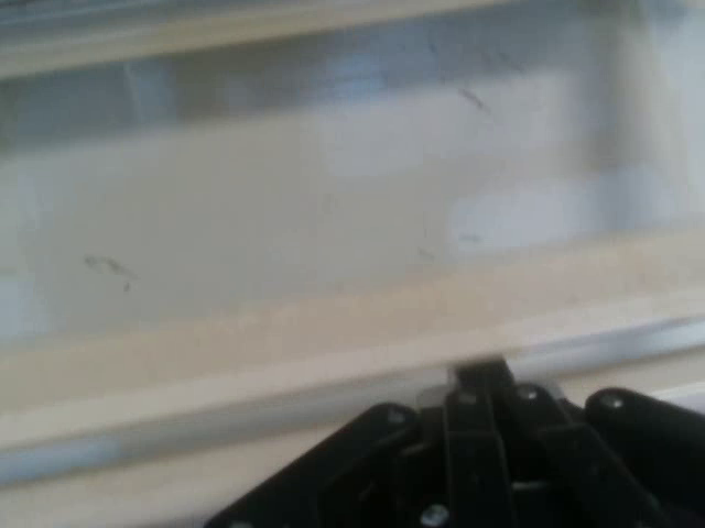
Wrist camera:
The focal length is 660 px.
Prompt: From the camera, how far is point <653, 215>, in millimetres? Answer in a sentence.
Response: Point <653, 215> sits about 205mm away.

